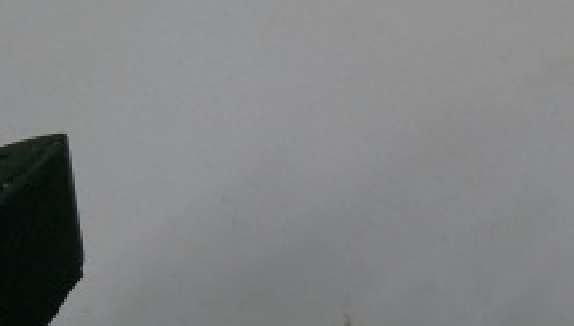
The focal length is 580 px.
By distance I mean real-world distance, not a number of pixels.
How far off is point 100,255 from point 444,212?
10.7cm

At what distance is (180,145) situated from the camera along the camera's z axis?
20.1 cm

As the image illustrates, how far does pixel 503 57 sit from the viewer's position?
200 mm

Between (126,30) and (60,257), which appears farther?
(126,30)

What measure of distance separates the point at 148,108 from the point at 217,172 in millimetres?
40

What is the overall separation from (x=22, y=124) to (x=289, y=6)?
0.109 m

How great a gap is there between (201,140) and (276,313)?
67 mm

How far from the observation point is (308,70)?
0.209m

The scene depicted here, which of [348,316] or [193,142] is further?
[193,142]

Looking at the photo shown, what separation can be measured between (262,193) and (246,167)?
0.012m

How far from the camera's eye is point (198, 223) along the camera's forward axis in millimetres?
184

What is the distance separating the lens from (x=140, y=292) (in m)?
0.176

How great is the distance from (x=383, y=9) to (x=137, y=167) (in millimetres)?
108

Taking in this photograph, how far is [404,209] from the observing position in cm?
17.6

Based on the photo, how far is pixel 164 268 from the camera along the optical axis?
179 millimetres

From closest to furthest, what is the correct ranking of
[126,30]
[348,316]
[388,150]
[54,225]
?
[54,225]
[348,316]
[388,150]
[126,30]

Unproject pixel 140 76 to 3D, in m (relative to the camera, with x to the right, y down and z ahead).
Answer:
(-0.055, -0.033, 0.220)

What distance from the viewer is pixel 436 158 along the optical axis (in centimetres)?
18.3

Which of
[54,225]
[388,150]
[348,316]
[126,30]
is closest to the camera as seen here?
[54,225]

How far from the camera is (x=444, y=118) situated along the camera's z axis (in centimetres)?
19.1

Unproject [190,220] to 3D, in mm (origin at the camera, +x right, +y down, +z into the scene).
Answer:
(-30, 18, 186)

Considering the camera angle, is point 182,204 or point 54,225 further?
point 182,204

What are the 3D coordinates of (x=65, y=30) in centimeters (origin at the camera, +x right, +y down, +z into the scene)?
(-9.0, -5.4, 23.8)
